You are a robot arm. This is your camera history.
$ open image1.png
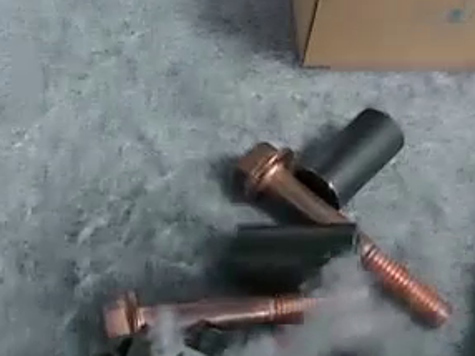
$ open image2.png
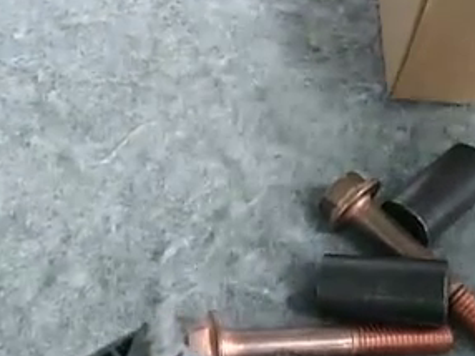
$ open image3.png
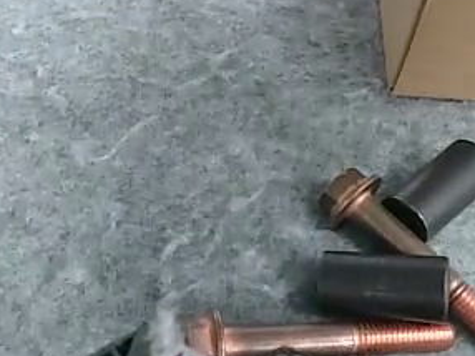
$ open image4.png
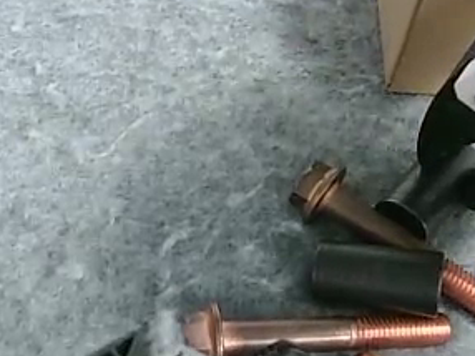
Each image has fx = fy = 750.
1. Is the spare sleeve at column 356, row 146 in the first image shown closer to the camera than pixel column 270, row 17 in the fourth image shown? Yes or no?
Yes.
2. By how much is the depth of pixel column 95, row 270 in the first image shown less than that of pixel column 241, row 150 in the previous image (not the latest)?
0.032 m.
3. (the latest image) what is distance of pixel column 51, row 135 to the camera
~0.244 m.
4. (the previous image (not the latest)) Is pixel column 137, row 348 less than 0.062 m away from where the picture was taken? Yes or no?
No.
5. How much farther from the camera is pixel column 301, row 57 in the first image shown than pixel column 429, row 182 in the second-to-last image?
0.039 m.
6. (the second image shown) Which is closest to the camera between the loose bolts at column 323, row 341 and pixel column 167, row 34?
The loose bolts at column 323, row 341.
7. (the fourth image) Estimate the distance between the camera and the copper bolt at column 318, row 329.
~0.200 m.
